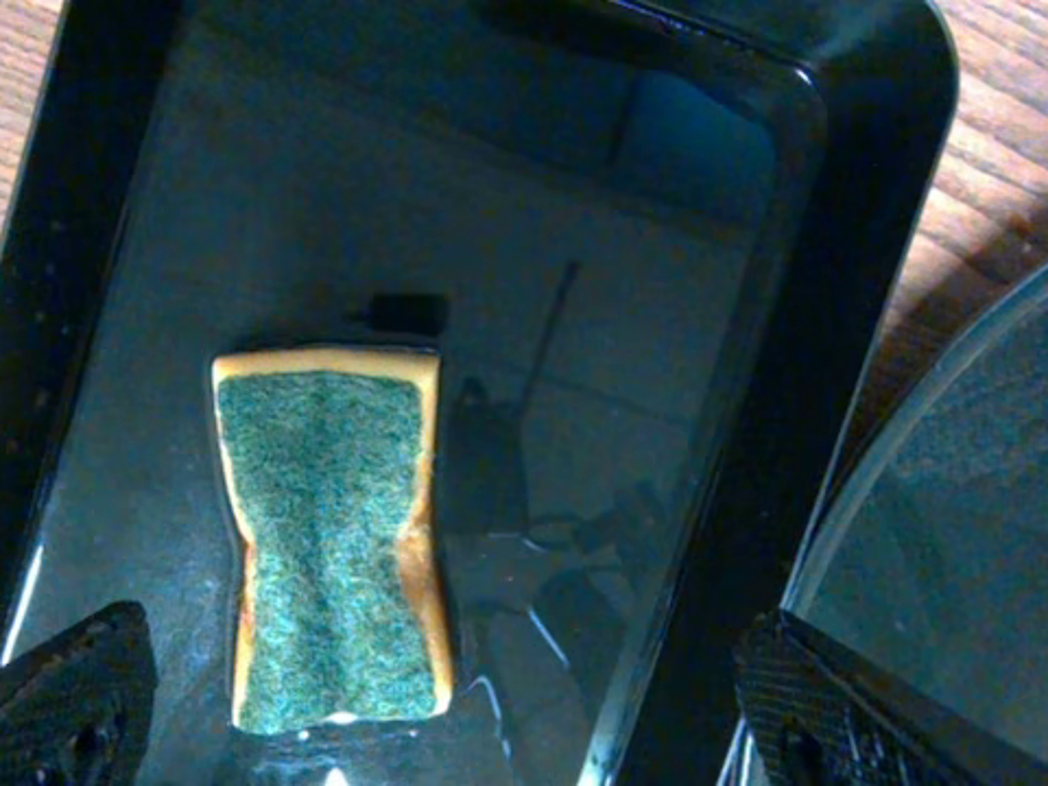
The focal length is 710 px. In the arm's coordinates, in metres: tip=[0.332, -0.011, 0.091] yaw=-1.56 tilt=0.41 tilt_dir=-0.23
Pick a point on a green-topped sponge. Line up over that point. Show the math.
Green-topped sponge: at (335, 536)
Going straight down, the gripper lands at: (413, 517)
Offset right in the image ≈ -0.018 m
Offset up in the image ≈ -0.004 m
Image right, in the arm's axes = (cos(yaw), sin(yaw)) = (cos(-1.56), sin(-1.56)) = (0.011, -1.000)
Image up, in the arm's axes = (-sin(yaw), cos(yaw)) = (1.000, 0.011)
Move = offset right * image right + offset up * image up = -0.018 * (0.011, -1.000) + (-0.004) * (1.000, 0.011) = (-0.004, 0.018) m
Target = tip + move = (0.332, -0.011) + (-0.004, 0.018) = (0.328, 0.007) m
Distance to move = sqrt((-0.004)^2 + 0.018^2) = 0.018 m
Already lined up (within 0.02 m)? 0.018 < 0.02, so yes
